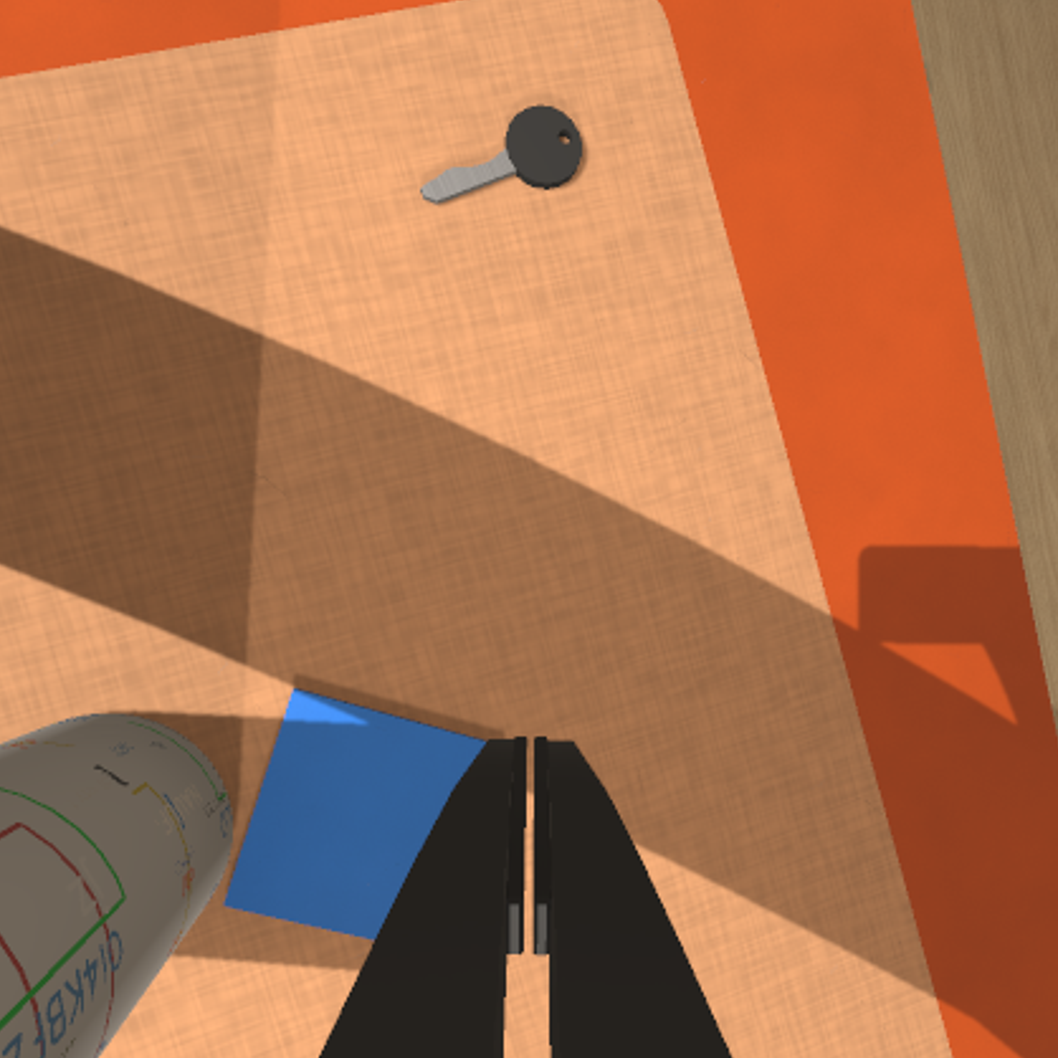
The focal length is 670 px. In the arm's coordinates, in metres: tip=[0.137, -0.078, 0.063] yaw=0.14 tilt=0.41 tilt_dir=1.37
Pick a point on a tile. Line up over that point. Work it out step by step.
Tile: at (345, 813)
Going straight down, the gripper lands at: (473, 650)
Offset right in the image: about -0.037 m
Offset up in the image: about -0.046 m
Image right, in the arm's axes = (cos(yaw), sin(yaw)) = (cos(0.14), sin(0.14)) = (0.990, 0.140)
Image up, in the arm's axes = (-sin(yaw), cos(yaw)) = (-0.140, 0.990)
Move = offset right * image right + offset up * image up = -0.037 * (0.990, 0.140) + (-0.046) * (-0.140, 0.990) = (-0.030, -0.051) m
New position = tip + move = (0.137, -0.078) + (-0.030, -0.051) = (0.107, -0.129) m
Length of the move = sqrt((-0.030)^2 + (-0.051)^2) = 0.059 m
Lined up before the move (within 0.02 m)? 0.059 >= 0.02, so no
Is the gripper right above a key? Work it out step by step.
Key: at (520, 158)
Going straight down, the gripper lands at: (473, 650)
Offset right in the image: about 0.011 m
Offset up in the image: about 0.146 m
Image right, in the arm's axes = (cos(yaw), sin(yaw)) = (cos(0.14), sin(0.14)) = (0.990, 0.140)
Image up, in the arm's axes = (-sin(yaw), cos(yaw)) = (-0.140, 0.990)
Move = offset right * image right + offset up * image up = 0.011 * (0.990, 0.140) + 0.146 * (-0.140, 0.990) = (-0.010, 0.146) m
New position = tip + move = (0.137, -0.078) + (-0.010, 0.146) = (0.127, 0.068) m
Length of the move = sqrt((-0.010)^2 + 0.146^2) = 0.146 m
Lined up (within 0.02 m)? 0.146 >= 0.02, so no
